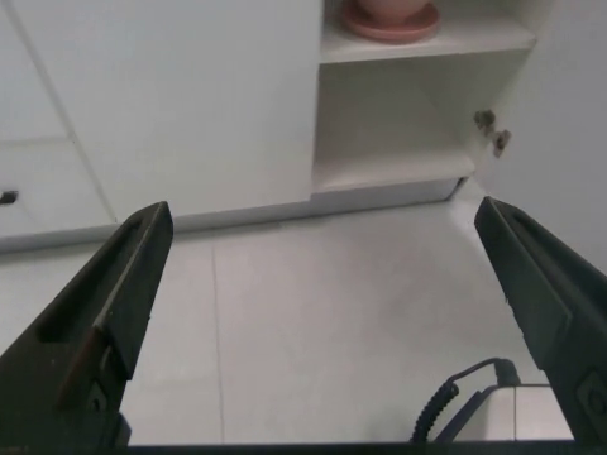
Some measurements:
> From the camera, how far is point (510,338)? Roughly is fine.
816 mm.
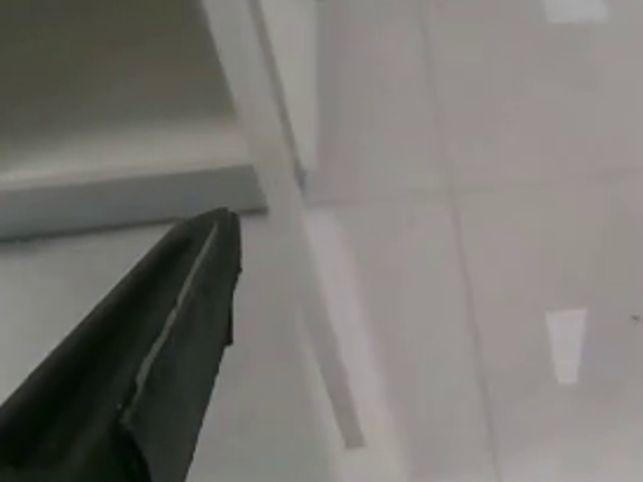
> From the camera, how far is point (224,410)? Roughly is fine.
872 mm.
